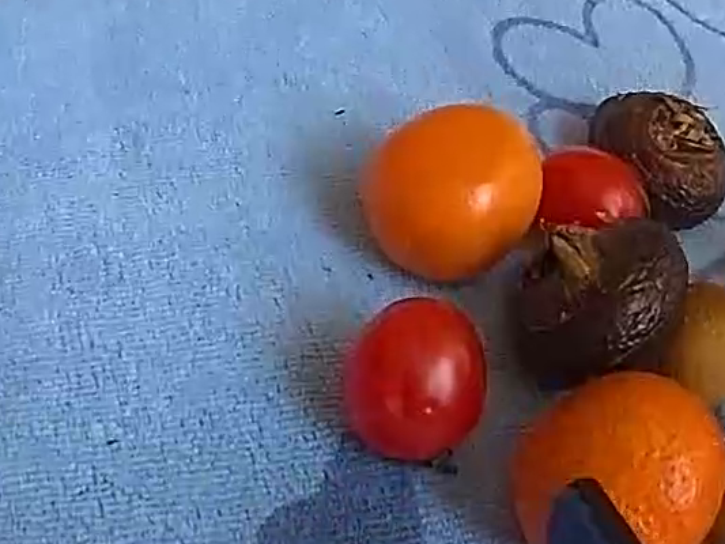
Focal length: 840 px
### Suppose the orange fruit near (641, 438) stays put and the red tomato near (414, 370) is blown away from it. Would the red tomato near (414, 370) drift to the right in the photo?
no

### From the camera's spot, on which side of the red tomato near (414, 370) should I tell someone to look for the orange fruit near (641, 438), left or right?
right

